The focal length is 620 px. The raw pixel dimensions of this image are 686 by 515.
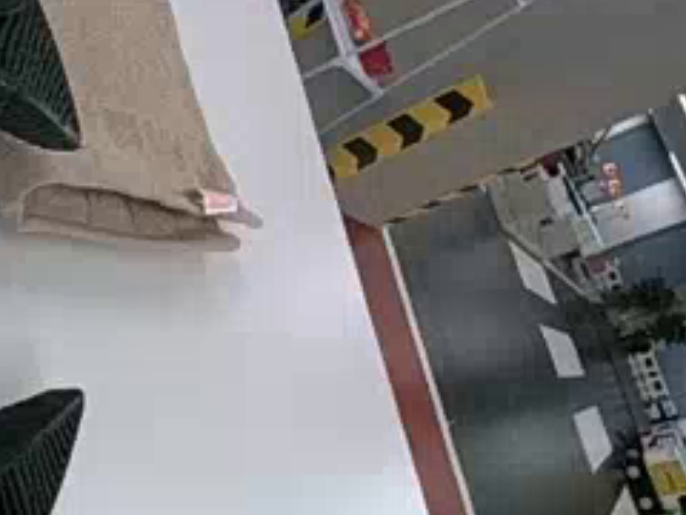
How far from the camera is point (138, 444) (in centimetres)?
26.5

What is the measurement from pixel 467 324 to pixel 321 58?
90.58 inches

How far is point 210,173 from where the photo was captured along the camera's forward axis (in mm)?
336

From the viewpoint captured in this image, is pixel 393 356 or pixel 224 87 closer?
pixel 224 87

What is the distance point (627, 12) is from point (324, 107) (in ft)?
3.504

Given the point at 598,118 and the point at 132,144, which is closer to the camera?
the point at 132,144

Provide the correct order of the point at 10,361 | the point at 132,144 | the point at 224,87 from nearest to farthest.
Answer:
the point at 10,361 → the point at 132,144 → the point at 224,87

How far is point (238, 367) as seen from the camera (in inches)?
13.71

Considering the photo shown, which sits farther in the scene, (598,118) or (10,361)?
(598,118)

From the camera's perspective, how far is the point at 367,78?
2144mm

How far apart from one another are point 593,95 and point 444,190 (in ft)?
2.449

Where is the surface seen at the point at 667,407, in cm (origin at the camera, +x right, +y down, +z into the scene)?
(692.8, 322.2, 1353.7)

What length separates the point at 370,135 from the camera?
2331mm

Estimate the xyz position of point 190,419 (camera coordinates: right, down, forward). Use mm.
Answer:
(-75, 79, 299)

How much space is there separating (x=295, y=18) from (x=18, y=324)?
2561 millimetres

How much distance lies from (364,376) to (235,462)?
179 millimetres

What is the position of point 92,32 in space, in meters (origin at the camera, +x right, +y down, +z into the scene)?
(-0.124, -0.111, 0.301)

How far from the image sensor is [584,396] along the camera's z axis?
7286 millimetres

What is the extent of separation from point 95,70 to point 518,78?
203.5 centimetres

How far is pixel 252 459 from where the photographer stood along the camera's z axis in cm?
32.9

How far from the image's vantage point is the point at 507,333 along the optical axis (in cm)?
514.0

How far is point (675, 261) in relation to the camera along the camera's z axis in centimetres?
1386.5

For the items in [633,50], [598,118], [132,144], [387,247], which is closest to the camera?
[132,144]
